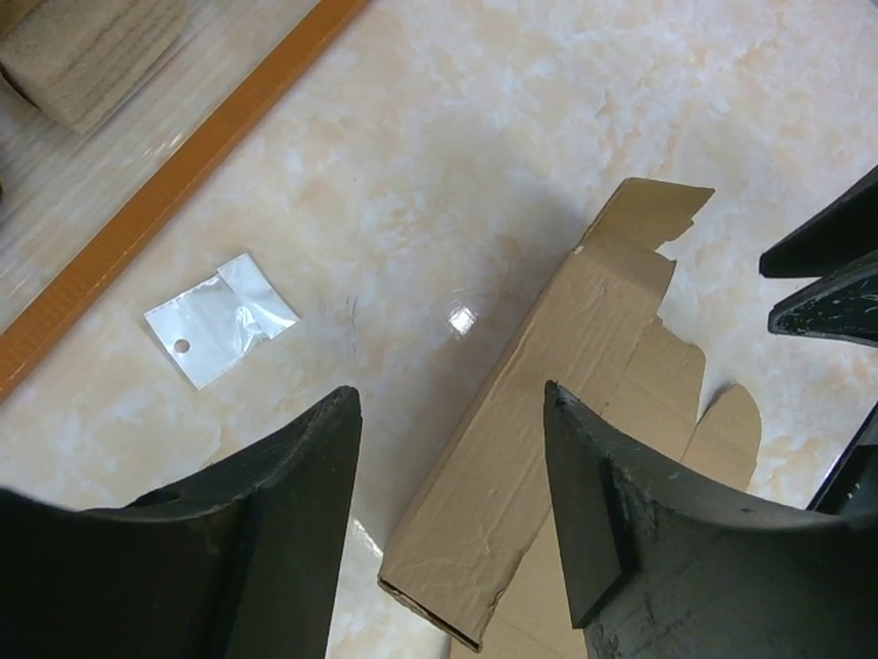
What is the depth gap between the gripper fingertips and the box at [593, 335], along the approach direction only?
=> 0.080 m
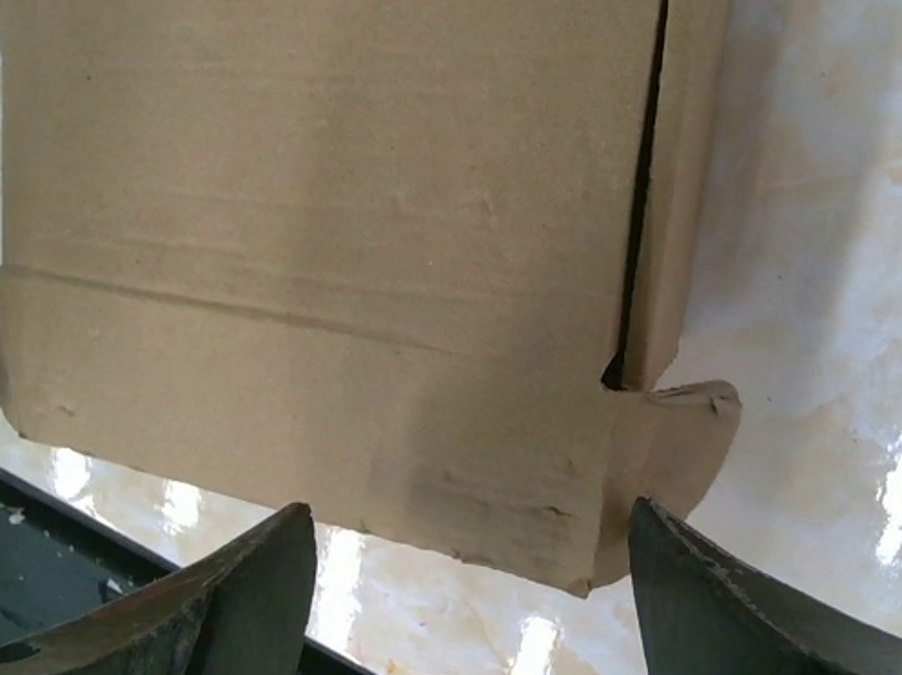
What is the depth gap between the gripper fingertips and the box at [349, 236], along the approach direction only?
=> 0.050 m
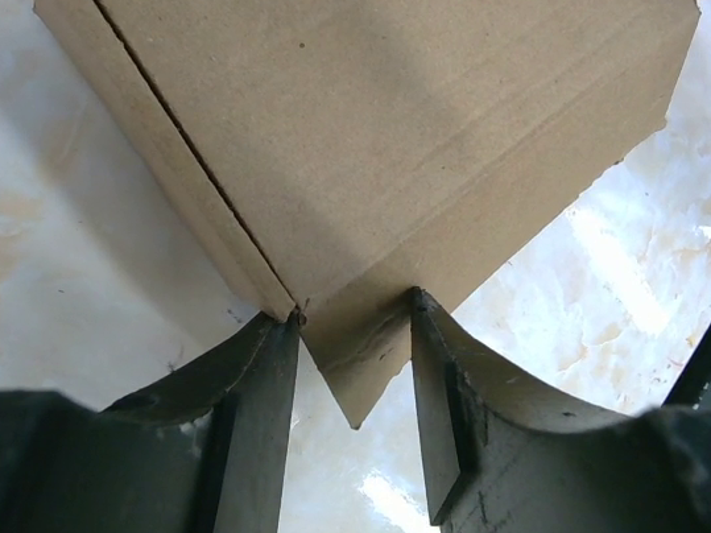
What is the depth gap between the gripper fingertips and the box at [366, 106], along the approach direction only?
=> 0.020 m
